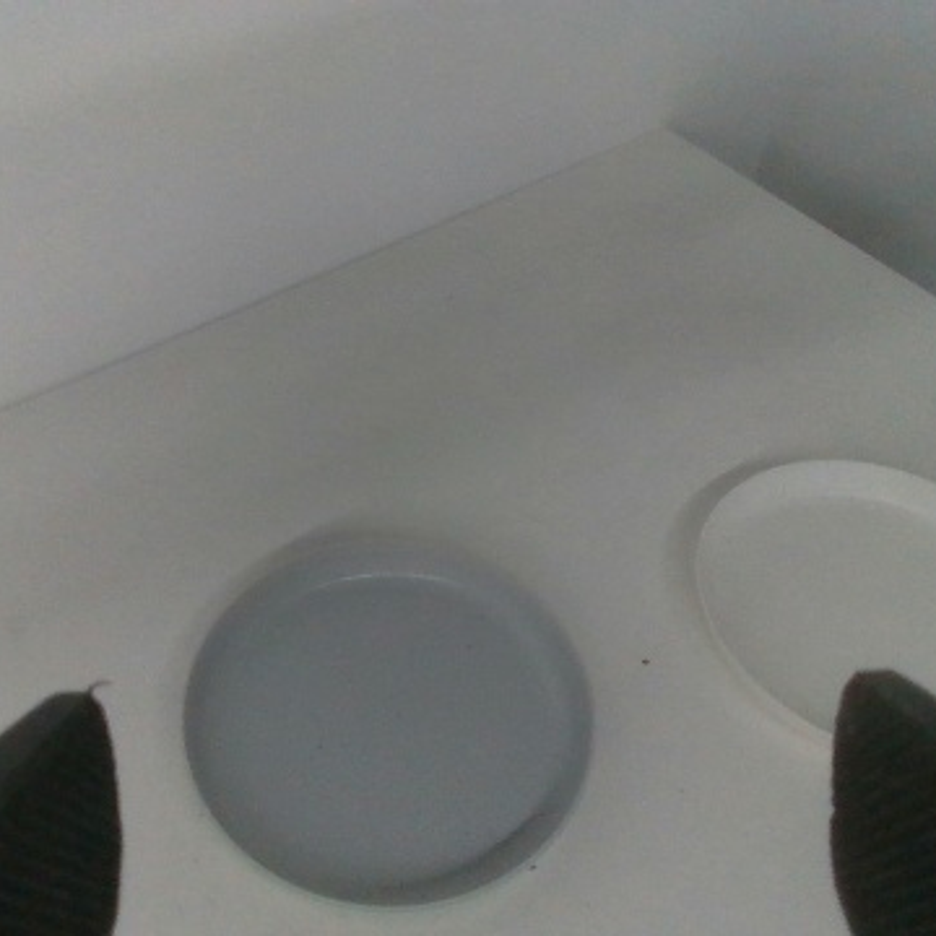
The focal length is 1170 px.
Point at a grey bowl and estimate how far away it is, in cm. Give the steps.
Position in the image: (380, 729)
Endpoints: (252, 857), (521, 589)
Size in pixels = √((521 − 252)² + (857 − 589)²) = 380 px
True size ≈ 18.3 cm
Distance from the camera = focal length × true size ÷ size in pixels = 1170 × 18.3 ÷ 380 = 56.3 cm
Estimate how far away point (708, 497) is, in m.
0.659
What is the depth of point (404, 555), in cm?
60.9
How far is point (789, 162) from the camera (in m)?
1.042
